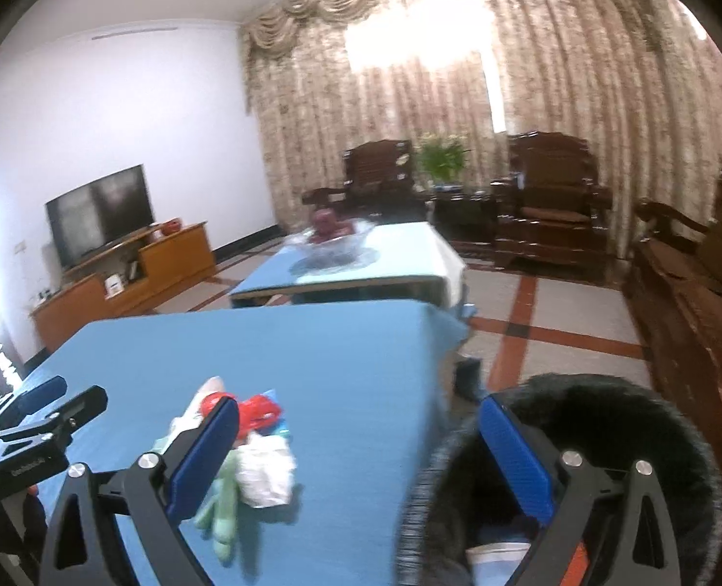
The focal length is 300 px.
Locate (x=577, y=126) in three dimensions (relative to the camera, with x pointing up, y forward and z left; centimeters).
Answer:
(139.1, 164.6, -174.1)

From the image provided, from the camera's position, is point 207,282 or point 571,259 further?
point 207,282

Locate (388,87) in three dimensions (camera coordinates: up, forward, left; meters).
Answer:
(2.018, 2.399, -0.264)

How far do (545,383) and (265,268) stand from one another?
0.825 meters

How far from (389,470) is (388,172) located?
270.6 centimetres

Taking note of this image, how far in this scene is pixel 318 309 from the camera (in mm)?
565

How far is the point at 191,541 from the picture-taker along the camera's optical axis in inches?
6.59

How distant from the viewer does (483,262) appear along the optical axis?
1.970m

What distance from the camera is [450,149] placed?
6.285ft

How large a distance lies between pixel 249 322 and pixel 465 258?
6.010ft

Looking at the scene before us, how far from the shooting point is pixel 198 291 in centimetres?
250.7

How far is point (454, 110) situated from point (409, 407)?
2.680m

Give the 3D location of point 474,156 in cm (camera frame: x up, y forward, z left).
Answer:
(120.7, 228.3, -98.5)

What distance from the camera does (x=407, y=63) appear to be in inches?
85.67

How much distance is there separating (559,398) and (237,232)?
12.618ft

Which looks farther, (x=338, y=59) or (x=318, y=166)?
(x=318, y=166)

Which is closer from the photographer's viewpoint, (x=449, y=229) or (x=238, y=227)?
(x=449, y=229)

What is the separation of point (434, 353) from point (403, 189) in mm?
2311

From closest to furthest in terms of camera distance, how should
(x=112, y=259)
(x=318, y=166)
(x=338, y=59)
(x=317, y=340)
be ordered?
1. (x=317, y=340)
2. (x=112, y=259)
3. (x=338, y=59)
4. (x=318, y=166)

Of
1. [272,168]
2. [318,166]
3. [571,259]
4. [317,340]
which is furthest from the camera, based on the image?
[272,168]

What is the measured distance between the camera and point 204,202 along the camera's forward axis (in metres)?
3.071

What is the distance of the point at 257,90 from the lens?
324.8cm

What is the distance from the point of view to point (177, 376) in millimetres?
423
